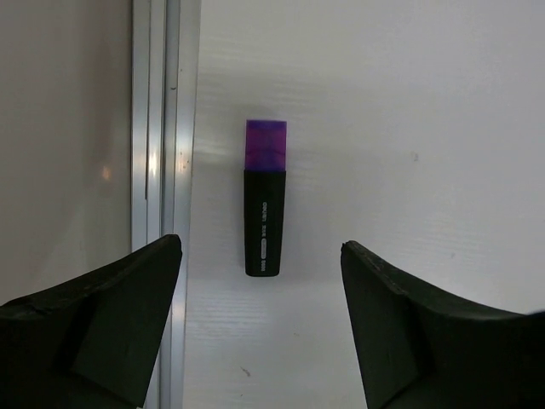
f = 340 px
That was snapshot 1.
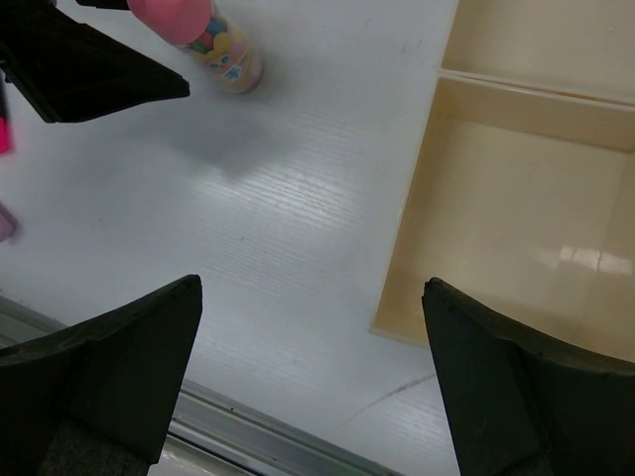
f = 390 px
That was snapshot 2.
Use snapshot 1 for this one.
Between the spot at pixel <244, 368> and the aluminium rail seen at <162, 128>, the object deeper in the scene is the spot at pixel <244, 368>.
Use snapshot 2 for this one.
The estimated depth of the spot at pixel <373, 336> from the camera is 0.313 metres.
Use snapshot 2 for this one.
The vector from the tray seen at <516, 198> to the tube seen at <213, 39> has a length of 0.244 metres.
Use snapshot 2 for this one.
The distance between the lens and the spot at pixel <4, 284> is 0.390 metres.
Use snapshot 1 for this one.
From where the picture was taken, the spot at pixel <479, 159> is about 0.243 metres away.
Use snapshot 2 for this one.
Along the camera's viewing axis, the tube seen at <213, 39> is 0.262 metres out.
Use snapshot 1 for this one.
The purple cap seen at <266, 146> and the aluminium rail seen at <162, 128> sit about 0.071 metres from each other.
